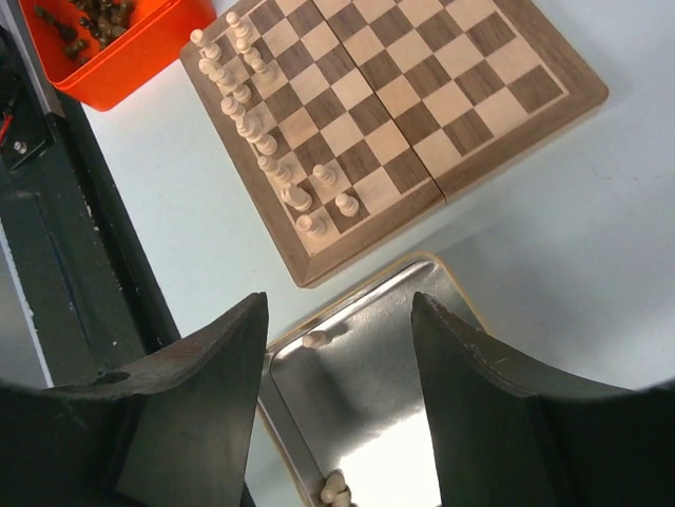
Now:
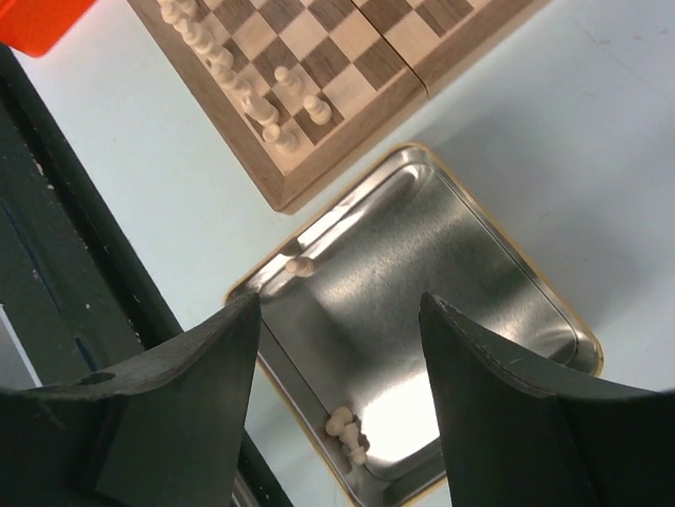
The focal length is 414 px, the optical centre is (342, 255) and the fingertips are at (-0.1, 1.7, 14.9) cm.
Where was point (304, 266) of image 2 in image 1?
[318, 340]
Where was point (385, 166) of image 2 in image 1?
[401, 265]
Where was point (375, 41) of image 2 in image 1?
[405, 150]
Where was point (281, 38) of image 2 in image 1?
[321, 134]
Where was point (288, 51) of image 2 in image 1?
[327, 146]
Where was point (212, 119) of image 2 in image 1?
[251, 195]
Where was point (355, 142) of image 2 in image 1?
[377, 236]
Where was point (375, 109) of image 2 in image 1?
[398, 210]
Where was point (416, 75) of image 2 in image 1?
[437, 186]
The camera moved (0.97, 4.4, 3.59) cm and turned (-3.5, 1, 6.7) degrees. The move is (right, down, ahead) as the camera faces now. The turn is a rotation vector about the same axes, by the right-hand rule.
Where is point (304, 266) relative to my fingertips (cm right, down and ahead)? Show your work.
In image 1: (318, 340)
Lens distortion: small
With the camera's turn undone = (318, 340) rotated by (3.5, -1, -6.7) degrees = (320, 317)
Shift in y = 317 − 266 = 51 px
Pixels from centre = 317 − 255 = 62 px
Depth = (focal length × move down − pixels from centre × move ahead) / shift = (414 × 4.4 − 62 × 3.59) / 51 = (1821.6 − 222.58) / 51 = 1599.02 / 51 = 31.4 cm
Right of the camera = (x − centre x) × depth / focal length = (304 − 342) × 31.4 / 414 = -2.9 cm
Down from the camera = (y − centre y) × depth / focal length = (266 − 255) × 31.4 / 414 = 0.8 cm
From the fingertips = (right, down, depth) − fingertips = (-2.9, 0.8, 31.4) − (-0.1, 1.7, 14.9) = (-2.8, -0.9, 16.5) cm
Would the fingertips close on that exact spot? no
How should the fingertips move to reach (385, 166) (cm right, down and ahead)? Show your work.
In image 1: (401, 265)
Lens distortion: small
With the camera's turn undone = (401, 265) rotated by (3.5, -1, -6.7) degrees = (393, 233)
Shift in y = 233 − 166 = 67 px
Pixels from centre = 233 − 255 = -22 px
Depth = (focal length × move down − pixels from centre × move ahead) / shift = (414 × 4.4 − (-22) × 3.59) / 67 = (1821.6 − (-78.98)) / 67 = 1900.58 / 67 = 28.4 cm
Right of the camera = (x − centre x) × depth / focal length = (385 − 342) × 28.4 / 414 = 2.9 cm
Down from the camera = (y − centre y) × depth / focal length = (166 − 255) × 28.4 / 414 = -6.1 cm
From the fingertips = (right, down, depth) − fingertips = (2.9, -6.1, 28.4) − (-0.1, 1.7, 14.9) = (3.0, -7.8, 13.5) cm
Would the fingertips close on that exact spot? no
